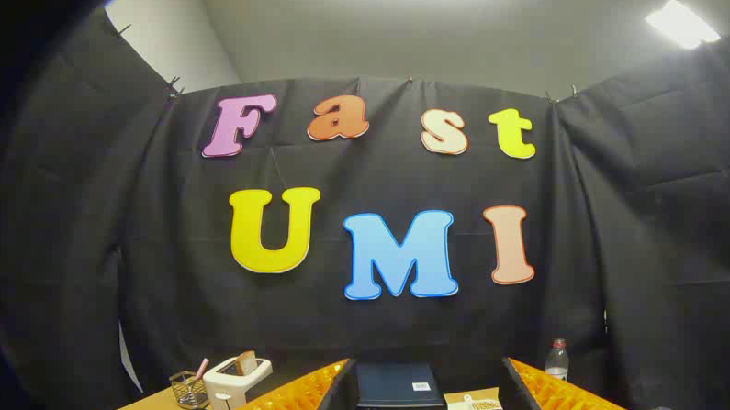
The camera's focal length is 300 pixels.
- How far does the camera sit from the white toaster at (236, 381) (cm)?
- approx. 47.3 centimetres
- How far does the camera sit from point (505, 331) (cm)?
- approx. 79.4 centimetres
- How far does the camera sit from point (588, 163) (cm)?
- approx. 90.9 centimetres
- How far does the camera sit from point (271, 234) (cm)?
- approx. 94.8 centimetres
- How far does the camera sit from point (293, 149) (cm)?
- approx. 107.6 centimetres
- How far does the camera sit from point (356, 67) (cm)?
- approx. 232.3 centimetres
